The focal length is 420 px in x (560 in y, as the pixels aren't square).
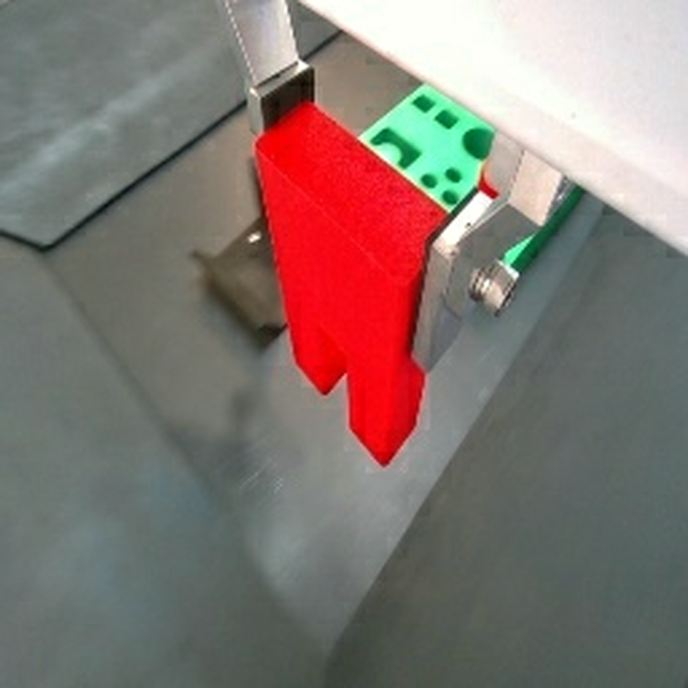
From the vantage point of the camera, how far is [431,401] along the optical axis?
1.426ft

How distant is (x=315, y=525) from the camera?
1.254 feet

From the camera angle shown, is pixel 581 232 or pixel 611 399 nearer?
pixel 611 399

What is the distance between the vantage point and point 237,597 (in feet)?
1.065

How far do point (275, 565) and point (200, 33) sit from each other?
582mm

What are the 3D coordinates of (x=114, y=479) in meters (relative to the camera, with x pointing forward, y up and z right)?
(0.341, -0.084, -0.182)

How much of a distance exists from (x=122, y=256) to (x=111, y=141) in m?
0.135

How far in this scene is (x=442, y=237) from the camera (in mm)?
104

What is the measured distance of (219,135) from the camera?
2.077ft

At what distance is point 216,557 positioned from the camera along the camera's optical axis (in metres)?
0.340

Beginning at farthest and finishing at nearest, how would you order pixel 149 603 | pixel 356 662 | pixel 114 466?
1. pixel 114 466
2. pixel 356 662
3. pixel 149 603

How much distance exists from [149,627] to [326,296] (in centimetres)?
22.8

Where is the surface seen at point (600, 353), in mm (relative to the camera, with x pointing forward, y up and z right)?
(365, -6, 232)

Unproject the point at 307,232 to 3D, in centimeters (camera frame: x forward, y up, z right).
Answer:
(14.1, 2.8, -1.0)

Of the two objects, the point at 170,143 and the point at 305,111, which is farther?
the point at 170,143

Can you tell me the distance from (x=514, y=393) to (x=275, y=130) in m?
0.339

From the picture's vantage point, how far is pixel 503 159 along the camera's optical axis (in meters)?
0.097

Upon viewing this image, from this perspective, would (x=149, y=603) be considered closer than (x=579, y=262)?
Yes

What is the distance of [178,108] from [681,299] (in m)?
0.627

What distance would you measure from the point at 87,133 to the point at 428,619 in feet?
1.952

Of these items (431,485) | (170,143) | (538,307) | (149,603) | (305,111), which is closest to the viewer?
(305,111)

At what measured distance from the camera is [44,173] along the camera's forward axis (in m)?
0.531

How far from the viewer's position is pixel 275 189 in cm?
14.6
